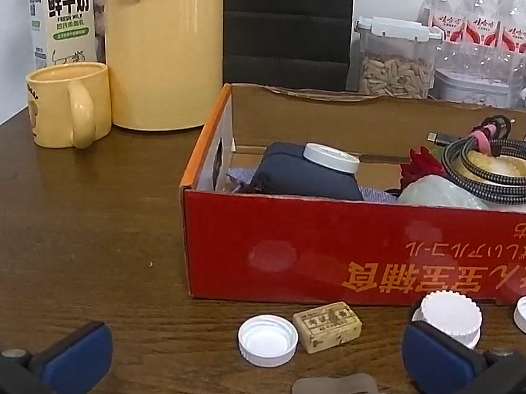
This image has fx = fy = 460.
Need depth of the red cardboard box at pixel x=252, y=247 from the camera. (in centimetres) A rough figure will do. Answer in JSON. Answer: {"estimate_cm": 24}
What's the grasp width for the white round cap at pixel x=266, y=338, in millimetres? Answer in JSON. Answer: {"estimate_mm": 30}
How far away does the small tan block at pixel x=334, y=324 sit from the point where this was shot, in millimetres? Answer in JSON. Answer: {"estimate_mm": 231}
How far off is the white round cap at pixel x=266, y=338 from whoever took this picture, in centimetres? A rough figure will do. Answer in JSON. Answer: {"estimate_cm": 22}
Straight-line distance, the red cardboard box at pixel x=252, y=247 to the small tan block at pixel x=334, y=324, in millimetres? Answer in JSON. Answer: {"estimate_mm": 59}
